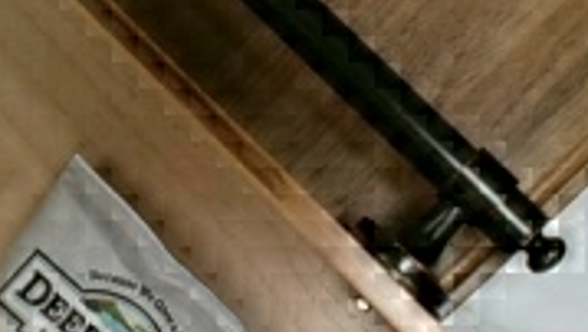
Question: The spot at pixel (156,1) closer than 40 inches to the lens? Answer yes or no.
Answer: yes

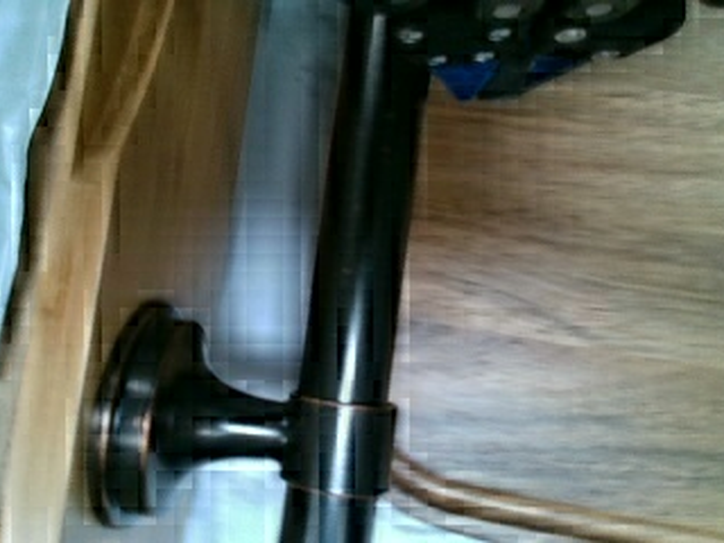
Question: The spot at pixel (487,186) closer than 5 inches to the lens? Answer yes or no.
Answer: no

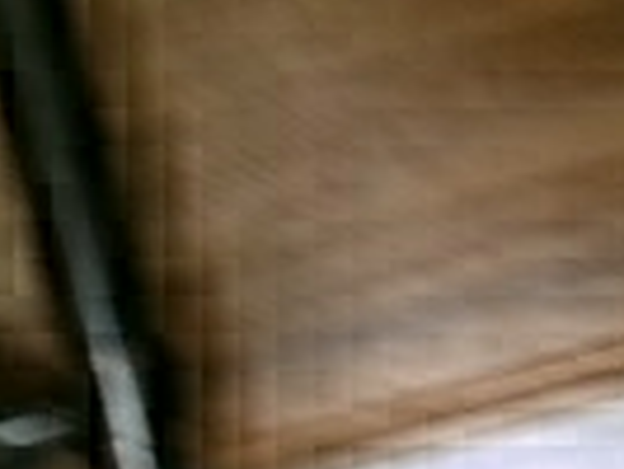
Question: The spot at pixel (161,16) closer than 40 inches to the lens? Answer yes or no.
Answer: yes

